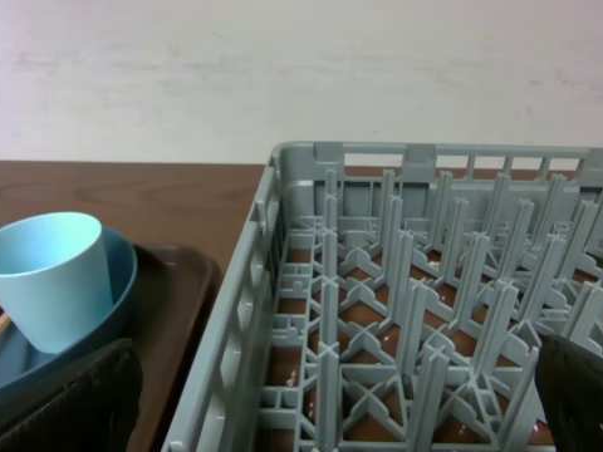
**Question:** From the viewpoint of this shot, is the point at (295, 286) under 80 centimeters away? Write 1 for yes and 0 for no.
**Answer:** 1

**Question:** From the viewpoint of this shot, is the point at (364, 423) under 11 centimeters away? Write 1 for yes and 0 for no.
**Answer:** 0

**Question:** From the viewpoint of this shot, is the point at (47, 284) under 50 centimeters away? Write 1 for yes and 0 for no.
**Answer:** 1

